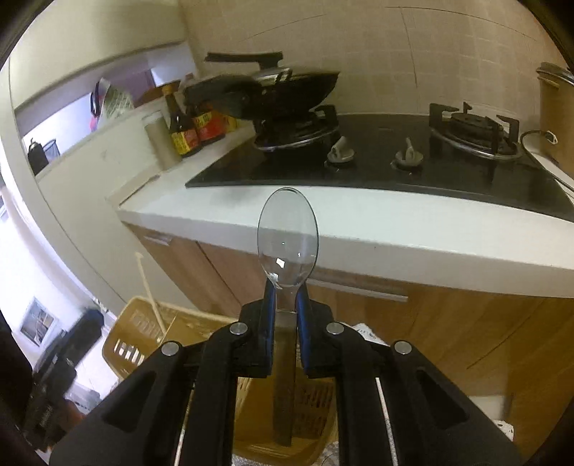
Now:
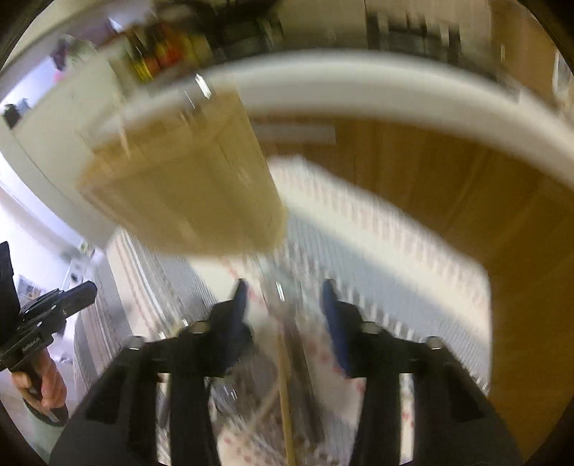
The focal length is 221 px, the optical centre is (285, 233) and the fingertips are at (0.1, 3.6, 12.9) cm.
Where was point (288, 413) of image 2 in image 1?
out of view
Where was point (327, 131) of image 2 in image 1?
[396, 291]
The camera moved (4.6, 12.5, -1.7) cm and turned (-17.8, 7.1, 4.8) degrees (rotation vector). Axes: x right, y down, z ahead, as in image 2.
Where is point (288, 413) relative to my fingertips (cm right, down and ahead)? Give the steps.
Match in image 1: out of view, so can't triangulate
Depth by eye ≈ 13.7 cm
Right of the camera ≈ 0.3 cm
Down from the camera ≈ 14.9 cm
Offset = (right, down, depth) - fingertips = (0.3, 14.9, 13.7) - (0.1, 3.6, 12.9) = (0.2, 11.3, 0.8) cm
Between the fingers? no
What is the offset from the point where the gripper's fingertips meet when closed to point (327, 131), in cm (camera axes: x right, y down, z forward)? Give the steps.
Match in image 1: (396, 291)
Lens distortion: too large to triangulate
Depth by eye ≈ 27.7 cm
Right of the camera ≈ 5.7 cm
Down from the camera ≈ -13.9 cm
Offset = (right, down, depth) - fingertips = (5.7, -13.9, 27.7) - (0.1, 3.6, 12.9) = (5.6, -17.5, 14.8) cm
Between the fingers? no
